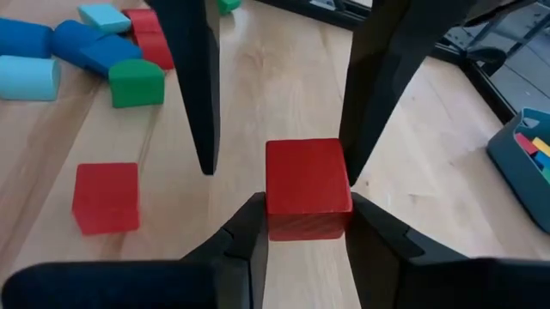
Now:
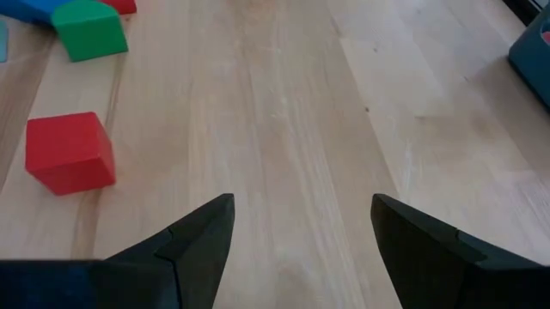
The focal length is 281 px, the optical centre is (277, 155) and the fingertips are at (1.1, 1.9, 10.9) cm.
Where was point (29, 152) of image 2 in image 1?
[77, 193]
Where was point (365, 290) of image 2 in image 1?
out of view
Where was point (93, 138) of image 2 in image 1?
[133, 188]
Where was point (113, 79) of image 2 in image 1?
[147, 129]
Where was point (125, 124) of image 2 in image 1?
[153, 173]
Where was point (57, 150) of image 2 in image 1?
[101, 196]
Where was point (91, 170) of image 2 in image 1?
[125, 217]
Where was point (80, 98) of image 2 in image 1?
[116, 143]
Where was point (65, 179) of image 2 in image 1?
[99, 222]
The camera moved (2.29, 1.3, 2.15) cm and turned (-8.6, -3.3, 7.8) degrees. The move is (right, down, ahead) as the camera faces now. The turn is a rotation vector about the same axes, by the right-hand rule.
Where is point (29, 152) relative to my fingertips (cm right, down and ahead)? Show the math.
Same point in image 1: (77, 193)
Lens distortion: small
Without the rotation = (77, 193) rotated by (8.6, 3.3, -7.8) degrees = (107, 174)
Shift in x = 107 - 29 = 78 px
Pixels from centre = 107 - 277 = -170 px
Depth = (focal length · move right - pixels from centre · move ahead) / shift = (281 · 2.29 - (-170) · 2.15) / 78 = (643.49 - (-365.5)) / 78 = 1008.99 / 78 = 12.9 cm
Right of the camera = (x - centre x) · depth / focal length = (29 - 277) · 12.9 / 281 = -11.4 cm
Down from the camera = (y - centre y) · depth / focal length = (152 - 155) · 12.9 / 281 = -0.1 cm
From the fingertips = (right, down, depth) - fingertips = (-11.4, -0.1, 12.9) - (1.1, 1.9, 10.9) = (-12.5, -2.0, 2.0) cm
Between the fingers? no
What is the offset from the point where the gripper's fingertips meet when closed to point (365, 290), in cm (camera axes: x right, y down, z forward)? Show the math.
Same point in image 1: out of view, so can't triangulate
Depth by eye ≈ 15.7 cm
Right of the camera = (x - centre x) · depth / focal length = (365 - 277) · 15.7 / 281 = 4.9 cm
Down from the camera = (y - centre y) · depth / focal length = (290 - 155) · 15.7 / 281 = 7.5 cm
From the fingertips = (right, down, depth) - fingertips = (4.9, 7.5, 15.7) - (1.1, 1.9, 10.9) = (3.8, 5.6, 4.8) cm
Between the fingers? no
